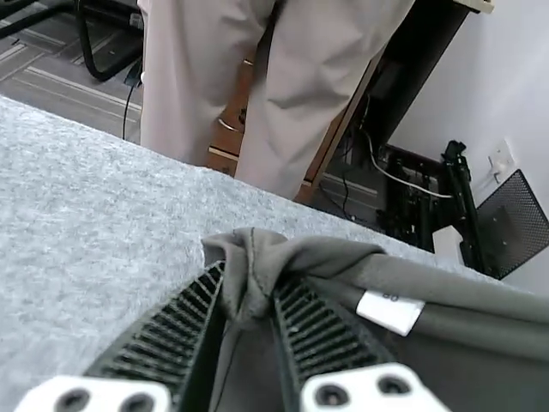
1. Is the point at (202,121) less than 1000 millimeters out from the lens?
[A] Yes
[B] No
A
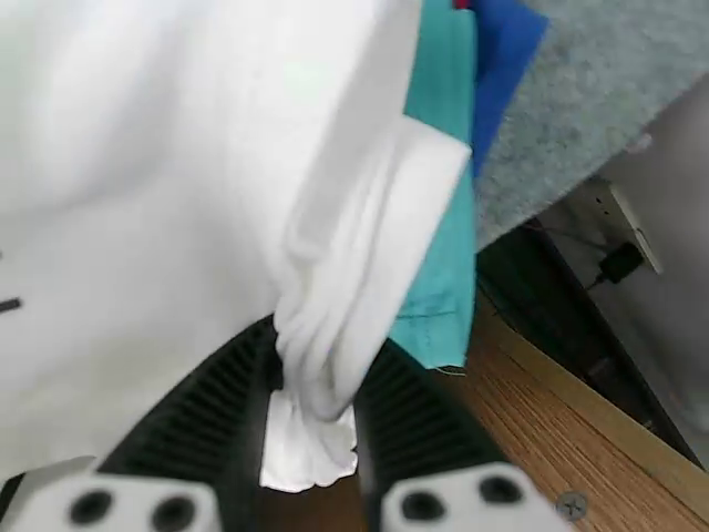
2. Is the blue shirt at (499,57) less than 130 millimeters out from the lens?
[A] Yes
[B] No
B
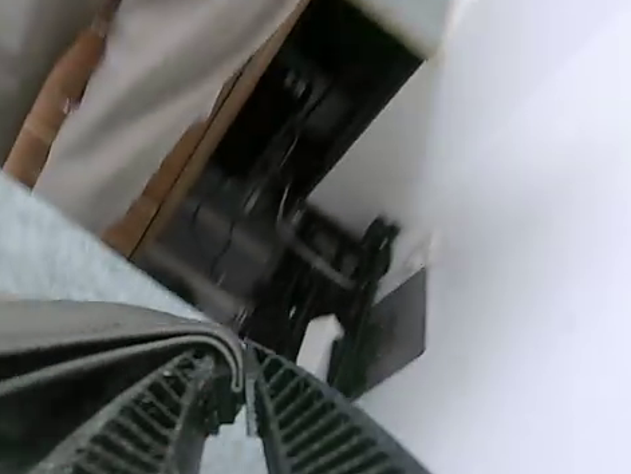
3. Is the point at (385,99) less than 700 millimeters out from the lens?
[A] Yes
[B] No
B
